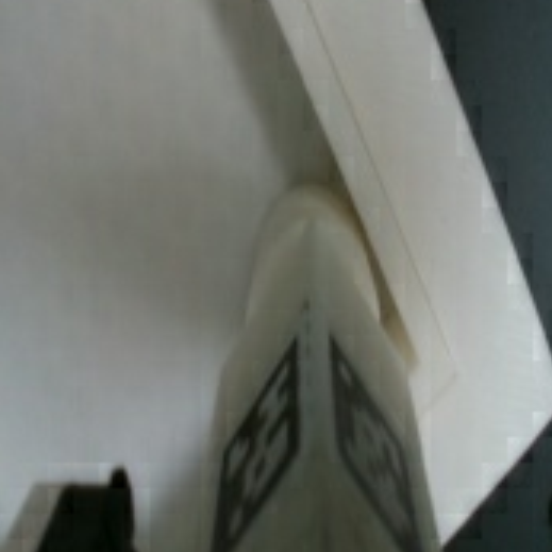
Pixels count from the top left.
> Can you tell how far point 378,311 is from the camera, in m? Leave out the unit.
0.126
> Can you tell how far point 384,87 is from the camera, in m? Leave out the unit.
0.115
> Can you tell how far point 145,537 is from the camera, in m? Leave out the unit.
0.167
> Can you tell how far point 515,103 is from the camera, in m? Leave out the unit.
0.141
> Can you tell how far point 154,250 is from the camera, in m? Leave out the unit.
0.152
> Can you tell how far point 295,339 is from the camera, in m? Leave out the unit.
0.083
